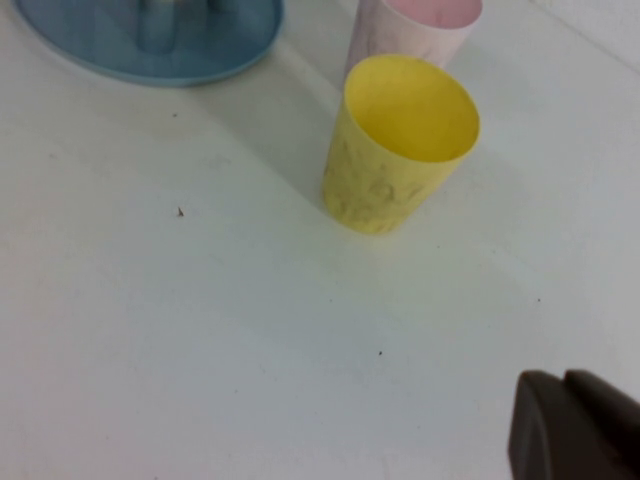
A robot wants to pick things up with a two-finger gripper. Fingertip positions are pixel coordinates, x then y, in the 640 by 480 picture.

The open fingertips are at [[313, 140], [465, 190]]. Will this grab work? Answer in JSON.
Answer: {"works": true}

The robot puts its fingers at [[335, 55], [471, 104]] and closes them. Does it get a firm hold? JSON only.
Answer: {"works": false, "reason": "slips"}

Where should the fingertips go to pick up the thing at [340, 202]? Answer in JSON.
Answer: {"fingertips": [[324, 105], [464, 181]]}

